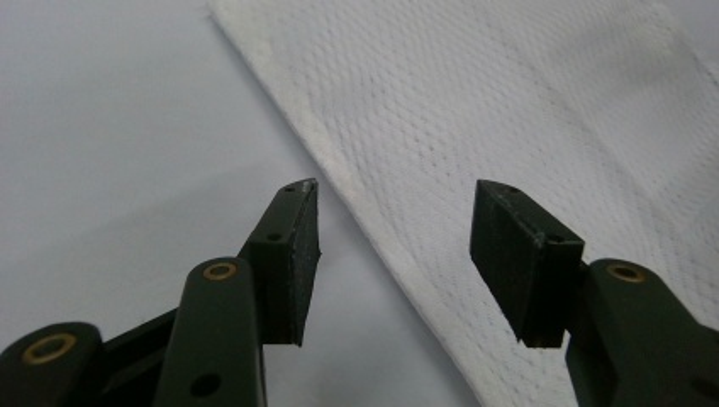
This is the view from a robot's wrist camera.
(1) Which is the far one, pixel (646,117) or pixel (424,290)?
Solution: pixel (646,117)
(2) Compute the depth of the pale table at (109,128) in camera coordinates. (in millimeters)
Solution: 139
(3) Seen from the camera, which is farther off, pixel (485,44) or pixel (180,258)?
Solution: pixel (485,44)
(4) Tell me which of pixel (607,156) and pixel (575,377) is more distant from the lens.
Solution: pixel (607,156)
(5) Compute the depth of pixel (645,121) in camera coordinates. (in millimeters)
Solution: 215
